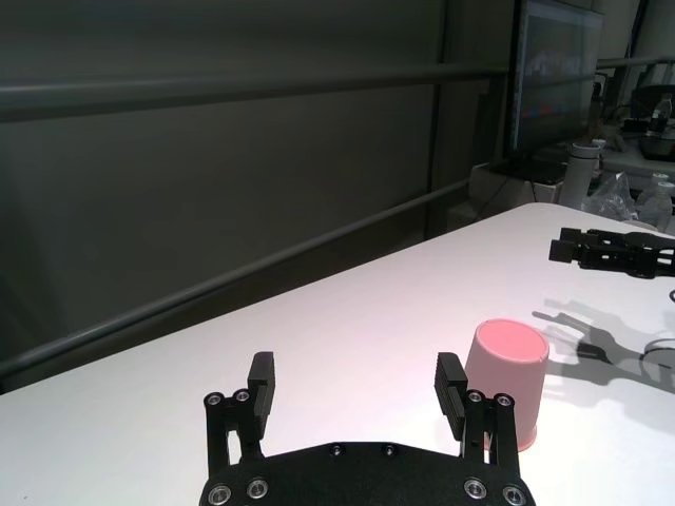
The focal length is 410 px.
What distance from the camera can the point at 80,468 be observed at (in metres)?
0.30

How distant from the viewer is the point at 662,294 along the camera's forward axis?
0.51 meters

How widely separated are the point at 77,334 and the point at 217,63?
1.909ft

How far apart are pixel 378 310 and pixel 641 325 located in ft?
0.97

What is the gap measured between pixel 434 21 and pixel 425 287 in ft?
3.57

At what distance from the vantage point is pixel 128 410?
1.139 ft

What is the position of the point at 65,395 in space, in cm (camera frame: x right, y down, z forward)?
(-23.6, 12.6, 36.0)

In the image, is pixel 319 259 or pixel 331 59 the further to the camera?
pixel 319 259

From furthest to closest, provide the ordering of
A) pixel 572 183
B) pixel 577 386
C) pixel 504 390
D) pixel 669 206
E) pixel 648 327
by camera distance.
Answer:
1. pixel 572 183
2. pixel 669 206
3. pixel 648 327
4. pixel 577 386
5. pixel 504 390

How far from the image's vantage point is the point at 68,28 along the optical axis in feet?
2.14

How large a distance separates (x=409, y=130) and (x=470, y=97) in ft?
1.21

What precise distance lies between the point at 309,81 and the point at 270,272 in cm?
56.3

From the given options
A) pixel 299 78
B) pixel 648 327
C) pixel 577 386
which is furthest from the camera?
pixel 299 78

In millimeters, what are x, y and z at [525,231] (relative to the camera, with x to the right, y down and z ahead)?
(326, -36, 700)

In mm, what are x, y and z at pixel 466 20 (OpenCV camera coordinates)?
(452, -791, 1397)

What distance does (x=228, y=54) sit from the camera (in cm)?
85.8

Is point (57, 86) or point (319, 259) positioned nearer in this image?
point (57, 86)

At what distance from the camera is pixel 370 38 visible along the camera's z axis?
112.2cm

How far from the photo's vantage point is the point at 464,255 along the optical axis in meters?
0.62

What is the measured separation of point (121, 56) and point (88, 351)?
58.0 centimetres

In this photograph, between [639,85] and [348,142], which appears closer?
[348,142]

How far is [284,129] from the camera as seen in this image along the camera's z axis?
101.3cm

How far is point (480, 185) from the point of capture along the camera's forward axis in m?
1.30
